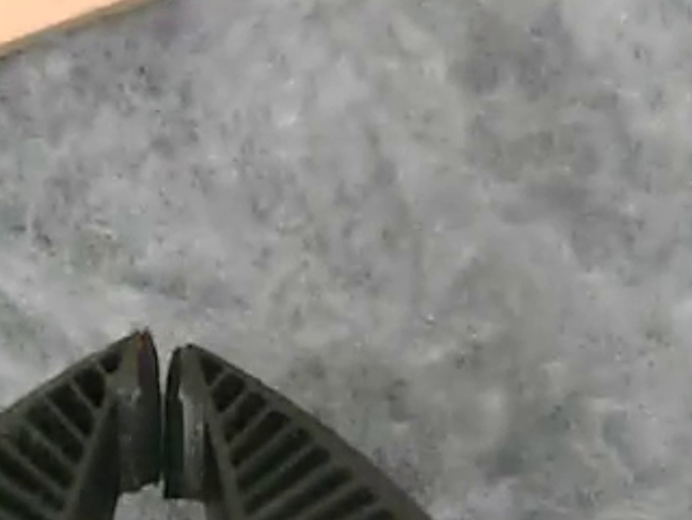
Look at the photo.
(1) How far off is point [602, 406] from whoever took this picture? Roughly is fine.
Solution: 7 inches
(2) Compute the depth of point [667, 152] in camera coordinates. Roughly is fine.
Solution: 7 inches
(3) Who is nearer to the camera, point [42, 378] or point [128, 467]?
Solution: point [128, 467]
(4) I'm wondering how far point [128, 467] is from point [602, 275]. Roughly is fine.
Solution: 4 inches
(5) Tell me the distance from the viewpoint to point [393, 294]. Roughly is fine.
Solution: 7 inches
